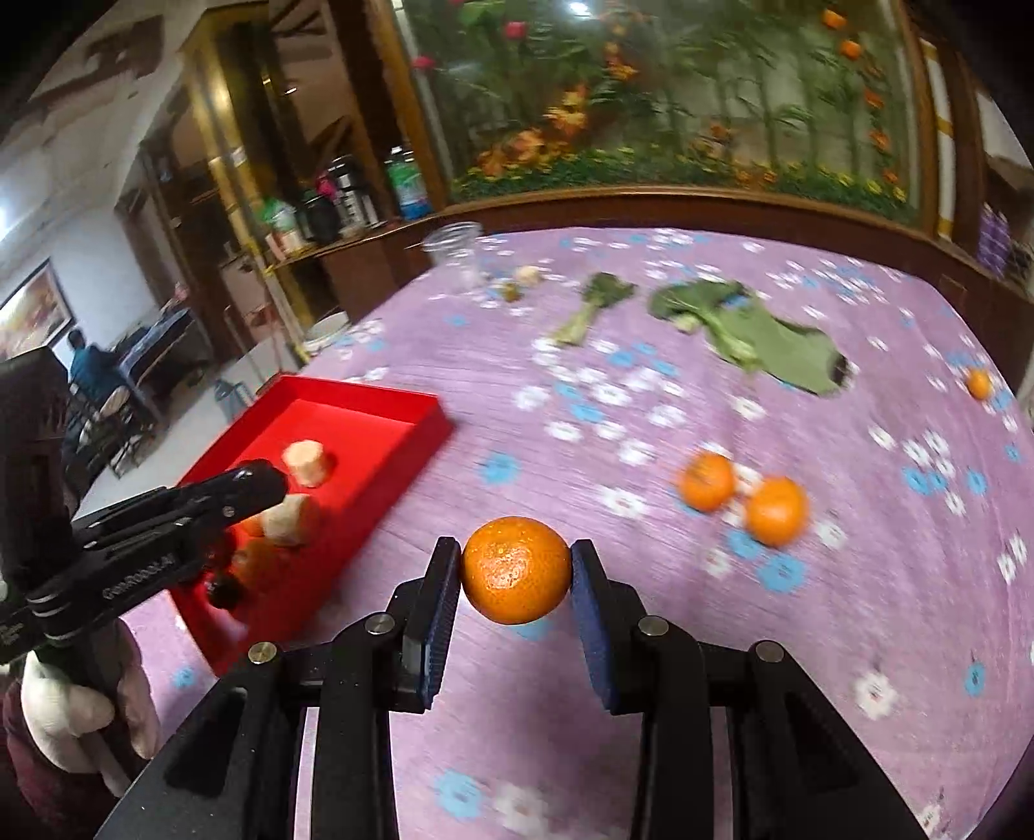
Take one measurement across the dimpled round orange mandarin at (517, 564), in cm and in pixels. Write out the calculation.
Physical size ≈ 3.2 cm
Edges: (517, 516), (517, 625)
Size in pixels = 625 - 516 = 109 px
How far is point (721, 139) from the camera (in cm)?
81.6
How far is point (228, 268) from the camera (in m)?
3.357
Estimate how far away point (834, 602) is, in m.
0.138
